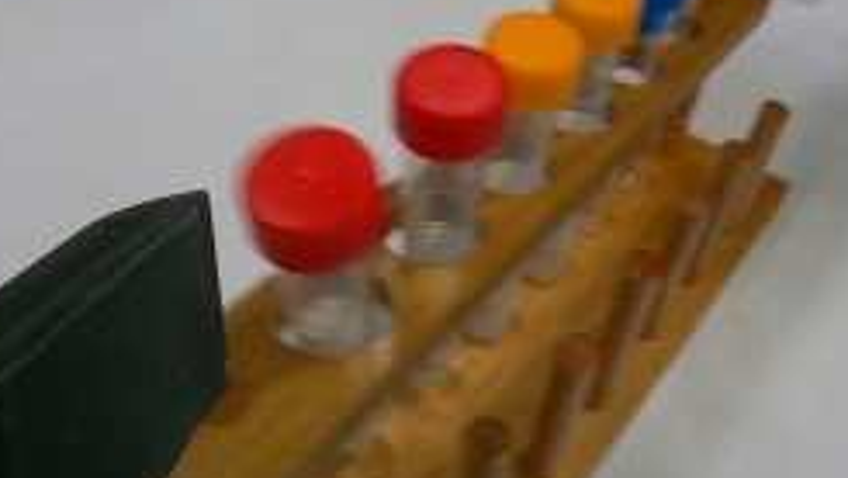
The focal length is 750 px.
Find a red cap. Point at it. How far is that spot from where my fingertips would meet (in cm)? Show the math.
Where the fingertips would meet: pixel (579, 245), depth ~ 11.4 cm
Red cap: pixel (451, 77), depth ~ 13.2 cm
Forward = object depth - fingertip depth = 13.2 - 11.4 = 1.8 cm
Right of the fingertips ~ -2.1 cm
Down from the fingertips ~ -2.8 cm
Total distance = sqrt(forward**2 + right**2 + down**2) = sqrt(1.8**2 + (-2.1)**2 + (-2.8)**2) = 3.9 cm
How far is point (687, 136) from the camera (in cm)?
31.7
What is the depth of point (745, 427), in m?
0.237
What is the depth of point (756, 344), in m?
0.261
